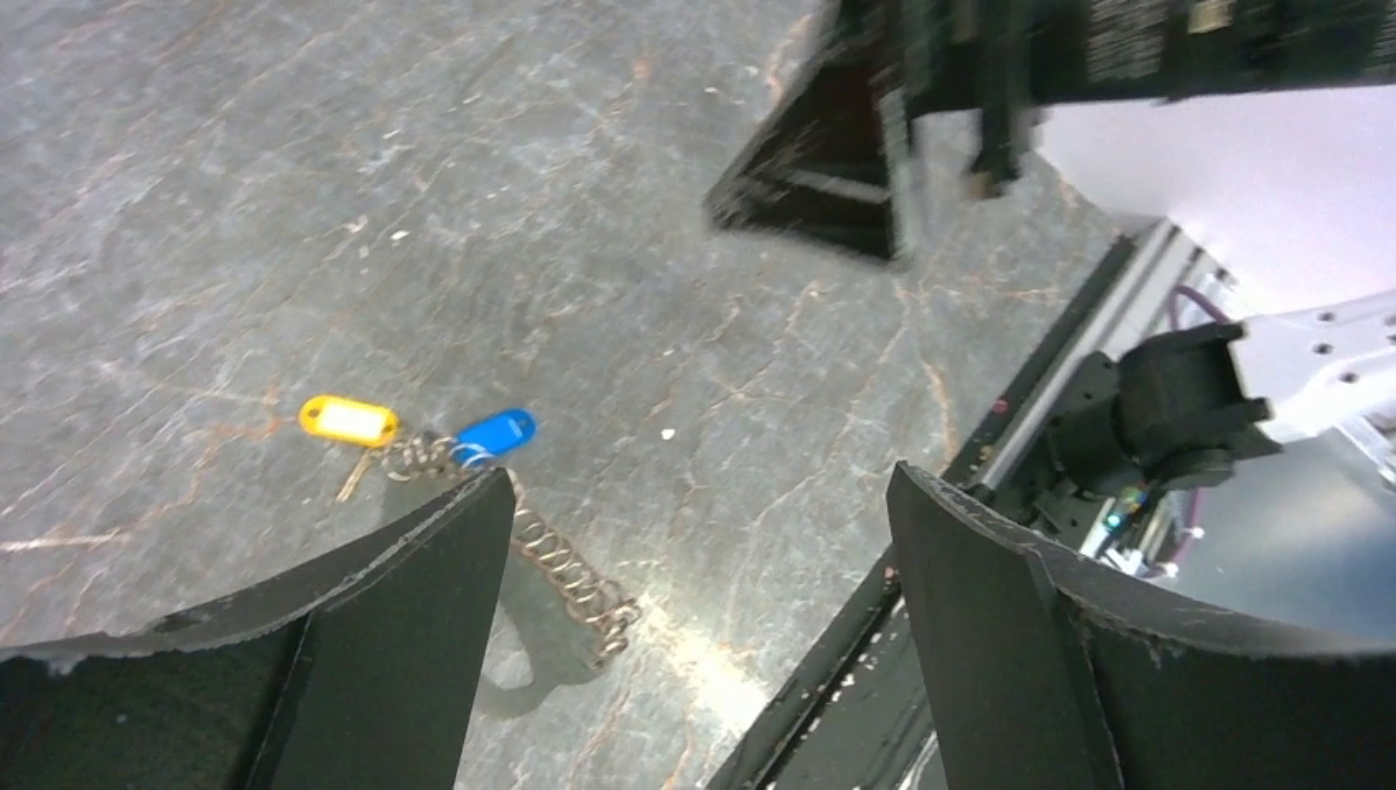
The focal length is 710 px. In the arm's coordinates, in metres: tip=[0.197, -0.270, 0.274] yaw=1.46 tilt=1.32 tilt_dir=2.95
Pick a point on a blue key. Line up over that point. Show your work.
Blue key: pixel (506, 428)
Spot straight below the gripper: (564, 628)
Offset right in the picture ≈ -0.042 m
Offset up in the picture ≈ 0.106 m
Picture right, in the arm's axes = (cos(yaw), sin(yaw)) = (cos(1.46), sin(1.46)) = (0.111, 0.994)
Picture up, in the arm's axes = (-sin(yaw), cos(yaw)) = (-0.994, 0.111)
Move = offset right × picture right + offset up × picture up = -0.042 × (0.111, 0.994) + 0.106 × (-0.994, 0.111) = (-0.110, -0.030) m
Target = tip + move = (0.197, -0.270) + (-0.110, -0.030) = (0.087, -0.300) m
Length of the move = √((-0.110)² + (-0.030)²) = 0.114 m
Lined up before the move (within 0.02 m)? 0.114 ≥ 0.02, so no
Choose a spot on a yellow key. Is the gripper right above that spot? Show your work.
Yellow key: pixel (336, 418)
Spot straight below the gripper: (564, 628)
Offset right in the picture ≈ -0.129 m
Offset up in the picture ≈ 0.101 m
Picture right, in the arm's axes = (cos(yaw), sin(yaw)) = (cos(1.46), sin(1.46)) = (0.111, 0.994)
Picture up, in the arm's axes = (-sin(yaw), cos(yaw)) = (-0.994, 0.111)
Move = offset right × picture right + offset up × picture up = -0.129 × (0.111, 0.994) + 0.101 × (-0.994, 0.111) = (-0.115, -0.117) m
Target = tip + move = (0.197, -0.270) + (-0.115, -0.117) = (0.082, -0.387) m
Length of the move = √((-0.115)² + (-0.117)²) = 0.164 m
Lined up (within 0.02 m)? 0.164 ≥ 0.02, so no
